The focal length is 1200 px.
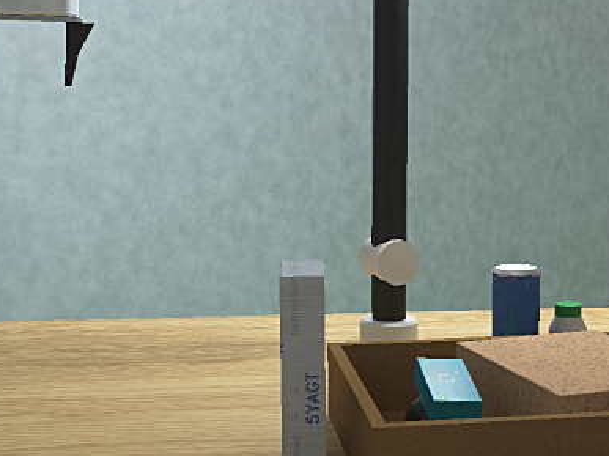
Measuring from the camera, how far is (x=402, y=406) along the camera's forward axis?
1226 millimetres

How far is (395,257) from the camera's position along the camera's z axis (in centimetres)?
149.6

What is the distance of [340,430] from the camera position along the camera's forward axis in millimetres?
1131

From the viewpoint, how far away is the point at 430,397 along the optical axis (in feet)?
3.368

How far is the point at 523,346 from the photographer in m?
1.150

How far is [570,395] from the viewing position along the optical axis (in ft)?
3.197
